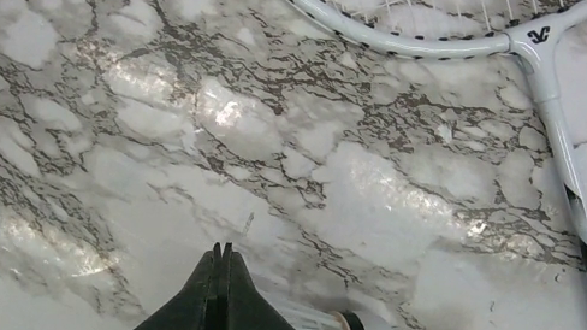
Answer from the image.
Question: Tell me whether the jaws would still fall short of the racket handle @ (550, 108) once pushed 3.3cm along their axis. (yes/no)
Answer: Yes

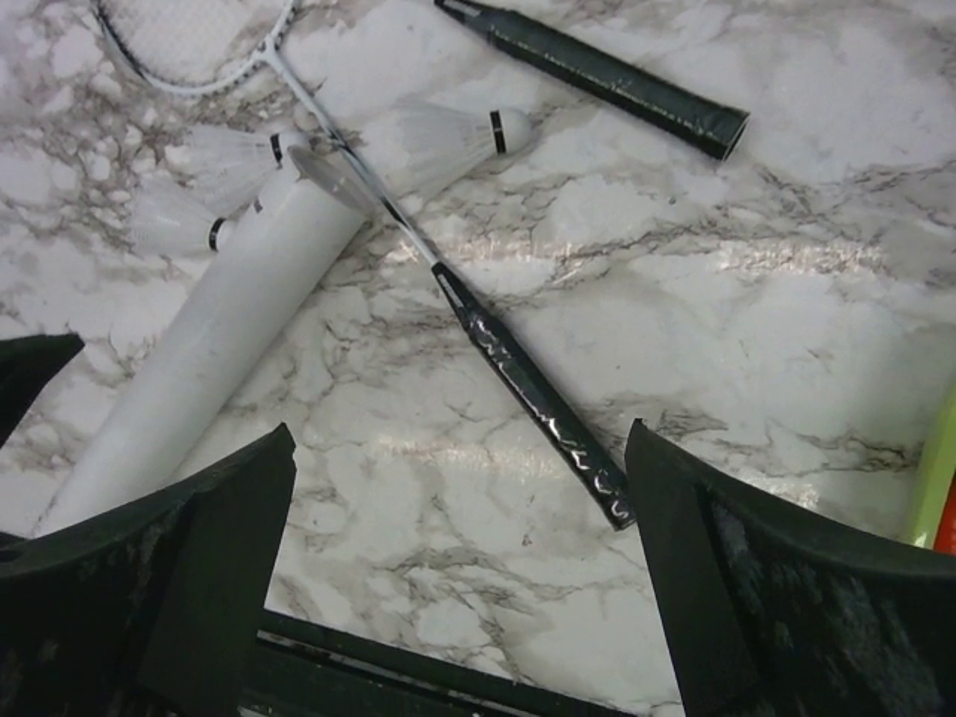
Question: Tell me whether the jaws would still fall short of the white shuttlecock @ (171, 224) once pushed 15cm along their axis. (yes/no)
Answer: Yes

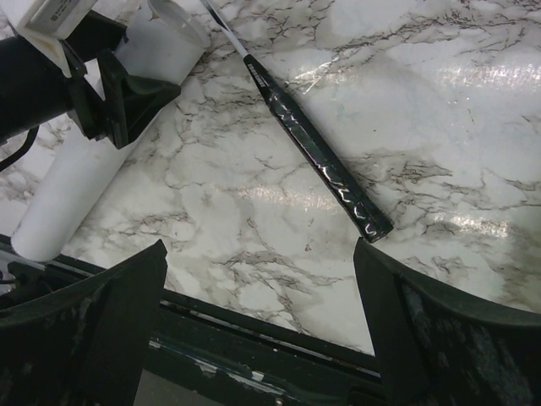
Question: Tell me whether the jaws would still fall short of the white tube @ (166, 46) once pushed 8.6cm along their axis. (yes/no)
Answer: Yes

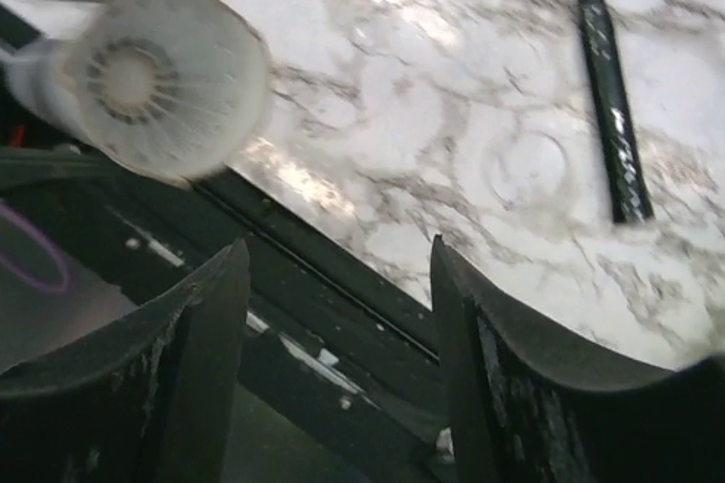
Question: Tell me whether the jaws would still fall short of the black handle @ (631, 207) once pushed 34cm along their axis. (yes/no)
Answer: No

